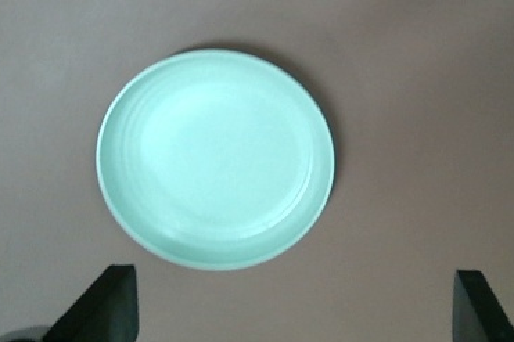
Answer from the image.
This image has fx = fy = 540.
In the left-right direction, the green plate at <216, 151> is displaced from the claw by 9 centimeters left.
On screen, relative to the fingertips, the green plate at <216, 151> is higher.
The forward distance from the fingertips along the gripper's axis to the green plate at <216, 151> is 31 centimeters.
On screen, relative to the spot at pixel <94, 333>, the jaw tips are higher.
